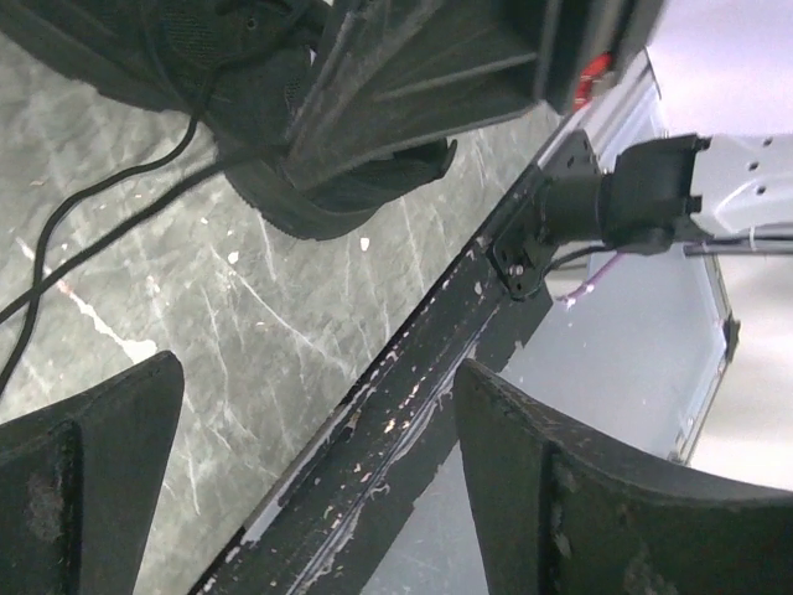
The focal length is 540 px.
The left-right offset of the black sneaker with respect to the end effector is 10.8 cm to the left.
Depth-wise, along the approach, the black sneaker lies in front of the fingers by 16.2 cm.
